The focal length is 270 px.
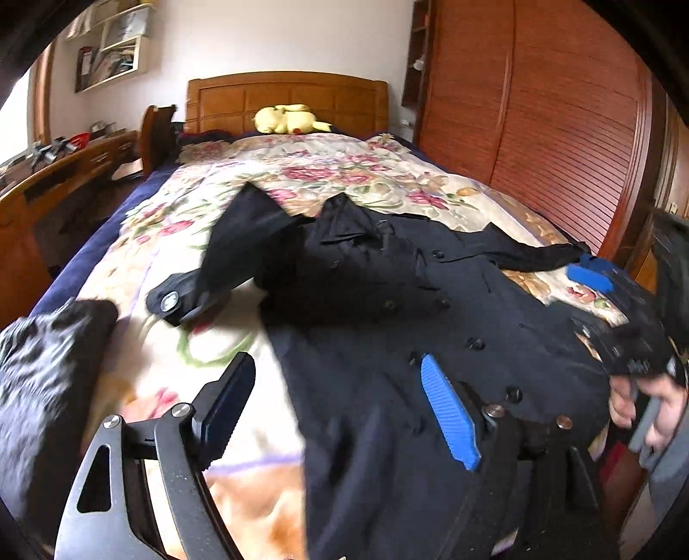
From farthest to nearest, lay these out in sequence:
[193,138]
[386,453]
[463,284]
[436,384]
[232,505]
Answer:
[193,138], [463,284], [386,453], [232,505], [436,384]

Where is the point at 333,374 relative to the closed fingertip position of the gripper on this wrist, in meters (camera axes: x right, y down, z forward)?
(-0.004, 0.050, 0.124)

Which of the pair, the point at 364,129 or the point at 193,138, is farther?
the point at 364,129

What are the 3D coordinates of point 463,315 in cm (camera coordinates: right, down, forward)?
(18.2, 3.8, 35.5)

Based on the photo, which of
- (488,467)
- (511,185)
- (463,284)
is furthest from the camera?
(511,185)

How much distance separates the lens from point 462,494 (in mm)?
146

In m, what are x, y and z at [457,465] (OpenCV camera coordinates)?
(0.100, 0.148, 0.172)

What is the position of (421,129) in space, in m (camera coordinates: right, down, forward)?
(0.526, -1.006, 1.400)

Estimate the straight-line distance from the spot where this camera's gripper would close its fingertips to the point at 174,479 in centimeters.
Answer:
9.7

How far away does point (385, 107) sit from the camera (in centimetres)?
154.9

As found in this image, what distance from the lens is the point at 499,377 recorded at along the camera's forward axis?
0.259 metres

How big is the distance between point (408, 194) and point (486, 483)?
0.810 metres

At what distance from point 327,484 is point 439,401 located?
0.423 feet

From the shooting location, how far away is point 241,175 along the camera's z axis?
0.833m

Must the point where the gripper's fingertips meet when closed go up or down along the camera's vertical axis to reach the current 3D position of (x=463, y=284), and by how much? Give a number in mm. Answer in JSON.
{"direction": "up", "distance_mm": 43}

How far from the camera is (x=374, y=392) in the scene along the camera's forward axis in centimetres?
24.2

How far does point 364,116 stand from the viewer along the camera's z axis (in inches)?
60.73

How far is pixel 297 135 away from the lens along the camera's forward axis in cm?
130.0

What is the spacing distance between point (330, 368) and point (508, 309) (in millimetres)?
301

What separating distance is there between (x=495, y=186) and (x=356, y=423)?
1.190 m

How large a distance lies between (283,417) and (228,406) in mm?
167

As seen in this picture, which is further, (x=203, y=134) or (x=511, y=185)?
(x=203, y=134)

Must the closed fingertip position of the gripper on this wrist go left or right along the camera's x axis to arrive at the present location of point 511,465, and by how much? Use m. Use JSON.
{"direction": "right", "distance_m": 0.045}

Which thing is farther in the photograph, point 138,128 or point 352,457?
point 138,128

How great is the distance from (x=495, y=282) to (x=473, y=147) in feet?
3.300

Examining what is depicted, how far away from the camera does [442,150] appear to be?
50.47 inches

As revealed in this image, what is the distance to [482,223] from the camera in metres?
0.663
